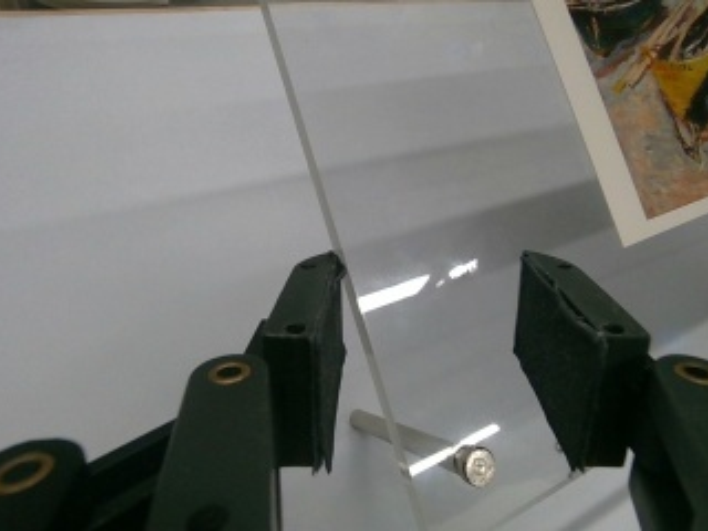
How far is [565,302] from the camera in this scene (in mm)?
84

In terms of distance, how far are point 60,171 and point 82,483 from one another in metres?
0.214

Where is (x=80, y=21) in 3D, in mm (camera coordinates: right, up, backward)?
(-188, 168, -339)

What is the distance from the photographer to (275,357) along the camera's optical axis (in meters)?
0.076

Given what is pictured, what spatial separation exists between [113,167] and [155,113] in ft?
0.166

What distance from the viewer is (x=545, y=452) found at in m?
0.155

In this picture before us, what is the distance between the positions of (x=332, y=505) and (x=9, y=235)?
16.8cm

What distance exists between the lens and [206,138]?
26.2 centimetres

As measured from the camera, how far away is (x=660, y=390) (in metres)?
0.062

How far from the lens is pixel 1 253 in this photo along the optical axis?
0.638 ft

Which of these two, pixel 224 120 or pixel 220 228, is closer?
pixel 220 228

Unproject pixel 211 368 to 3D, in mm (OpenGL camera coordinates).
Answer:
(-21, -15, -73)

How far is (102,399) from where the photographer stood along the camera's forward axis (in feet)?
0.519

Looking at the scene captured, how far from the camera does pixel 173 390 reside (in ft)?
0.533

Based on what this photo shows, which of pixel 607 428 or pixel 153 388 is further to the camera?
pixel 153 388

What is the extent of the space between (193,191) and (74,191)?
51 millimetres

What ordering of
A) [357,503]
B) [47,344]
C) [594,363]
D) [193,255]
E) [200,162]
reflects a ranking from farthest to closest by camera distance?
[200,162], [193,255], [47,344], [357,503], [594,363]

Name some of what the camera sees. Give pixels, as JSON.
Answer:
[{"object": "metal pin", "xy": [432, 450]}]
